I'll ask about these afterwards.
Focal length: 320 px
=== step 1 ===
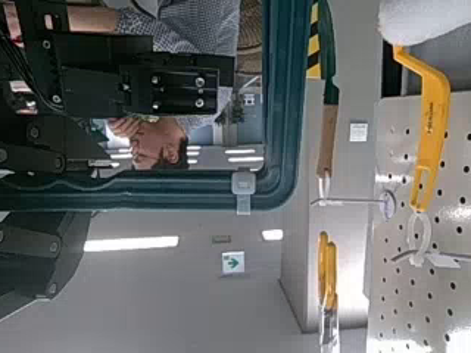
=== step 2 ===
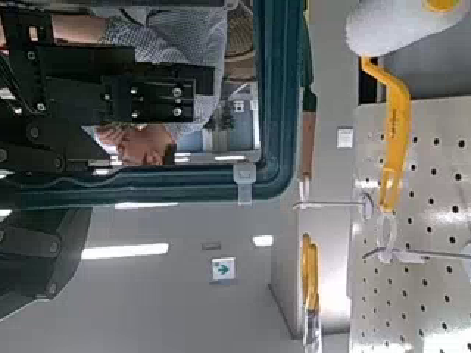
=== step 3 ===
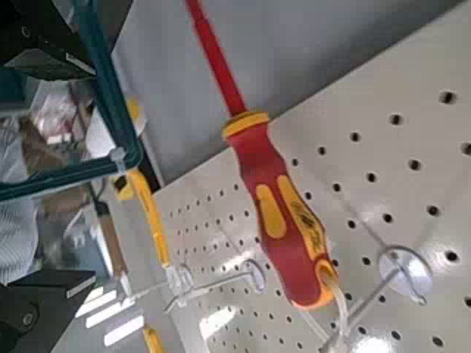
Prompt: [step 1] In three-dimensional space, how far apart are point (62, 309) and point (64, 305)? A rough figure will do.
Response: Around 5 centimeters, point to point.

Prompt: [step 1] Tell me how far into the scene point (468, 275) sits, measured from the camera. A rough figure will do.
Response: Close to 28 centimeters.

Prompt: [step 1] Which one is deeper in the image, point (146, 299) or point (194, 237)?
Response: Point (194, 237) is further.

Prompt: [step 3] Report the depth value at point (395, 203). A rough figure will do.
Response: Looks like 20 centimeters.

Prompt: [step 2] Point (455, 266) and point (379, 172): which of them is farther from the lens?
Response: Looks like point (379, 172).

